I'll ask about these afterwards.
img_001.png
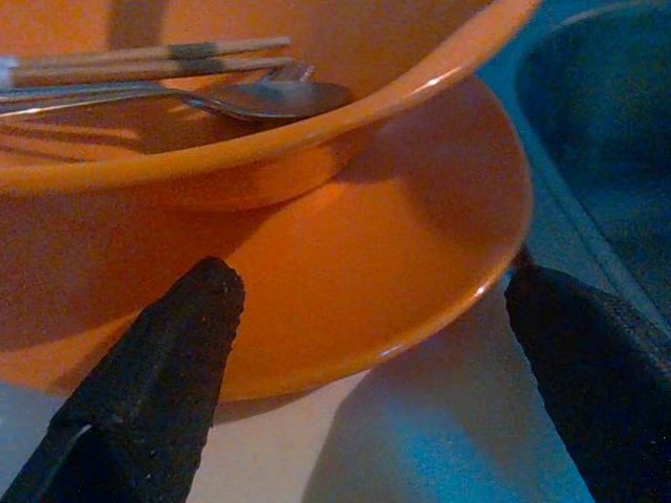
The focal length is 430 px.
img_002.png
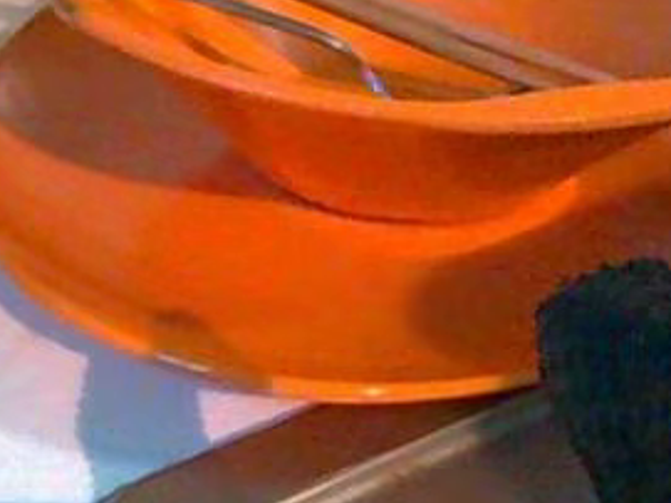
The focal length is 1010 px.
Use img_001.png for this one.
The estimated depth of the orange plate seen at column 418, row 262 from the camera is 11.3 centimeters.
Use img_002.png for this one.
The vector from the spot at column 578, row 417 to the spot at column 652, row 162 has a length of 19.3 centimeters.
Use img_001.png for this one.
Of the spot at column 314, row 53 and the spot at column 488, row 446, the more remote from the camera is the spot at column 314, row 53.
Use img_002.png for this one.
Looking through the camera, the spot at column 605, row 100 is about 18.8 centimeters away.
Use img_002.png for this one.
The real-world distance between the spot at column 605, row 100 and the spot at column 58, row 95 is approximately 16.4 centimeters.
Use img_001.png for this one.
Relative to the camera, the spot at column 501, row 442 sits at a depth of 9.7 centimeters.
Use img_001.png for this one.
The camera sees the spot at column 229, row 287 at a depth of 9.1 centimeters.
